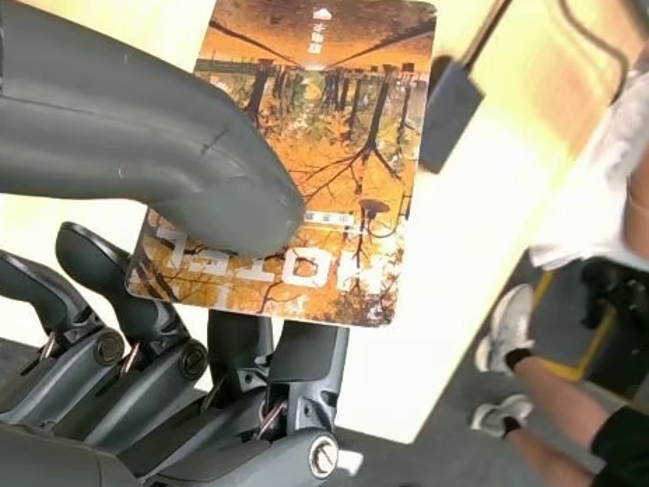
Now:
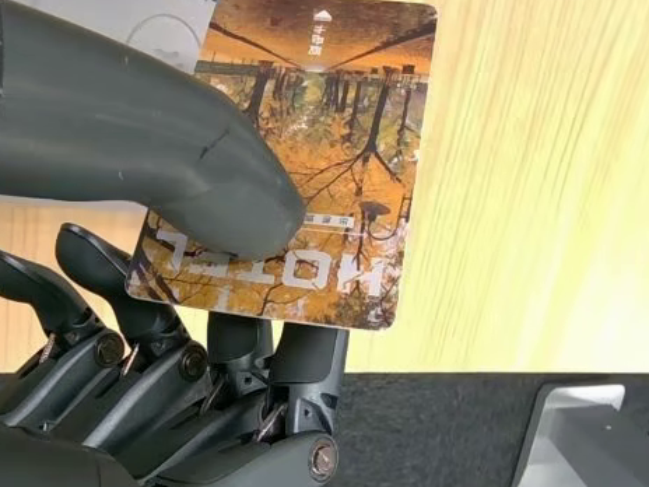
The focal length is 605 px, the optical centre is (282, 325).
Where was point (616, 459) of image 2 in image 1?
out of view
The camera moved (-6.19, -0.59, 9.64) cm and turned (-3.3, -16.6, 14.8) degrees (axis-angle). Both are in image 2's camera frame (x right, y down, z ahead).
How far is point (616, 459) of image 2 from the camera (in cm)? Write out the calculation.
Match in image 1: out of view, so can't triangulate
Estimated depth ≈ 129.3 cm
